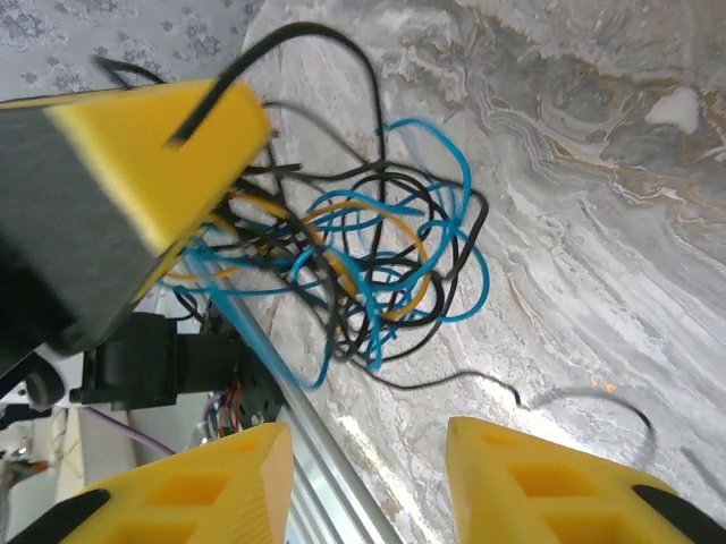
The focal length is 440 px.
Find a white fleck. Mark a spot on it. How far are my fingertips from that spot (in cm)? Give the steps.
Where the fingertips would meet: at (369, 440), depth ~ 9.3 cm
White fleck: at (676, 108), depth ~ 19.2 cm
Ahead = object depth - fingertip depth = 19.2 - 9.3 = 9.9 cm
Right of the fingertips ~ 13.6 cm
Down from the fingertips ~ -10.8 cm
Straight-line distance = sqrt(ahead**2 + right**2 + down**2) = sqrt(9.9**2 + 13.6**2 + (-10.8)**2) = 20.0 cm
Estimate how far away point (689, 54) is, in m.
0.191
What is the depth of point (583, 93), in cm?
22.4
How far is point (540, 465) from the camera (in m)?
0.071
